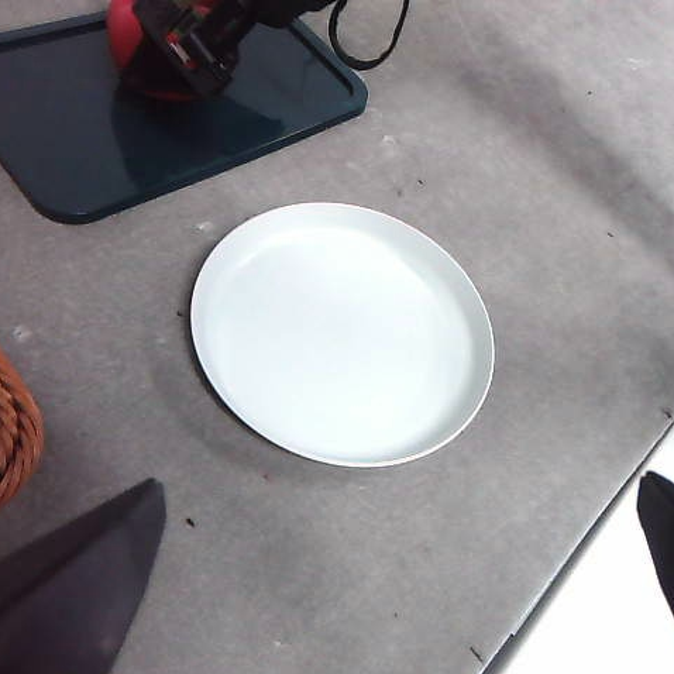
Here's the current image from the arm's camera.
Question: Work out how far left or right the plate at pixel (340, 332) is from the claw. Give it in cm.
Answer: Left by 4.1 cm.

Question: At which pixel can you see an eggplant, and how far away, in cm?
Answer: I'd need a view that shows the eggplant, and this one doesn't.

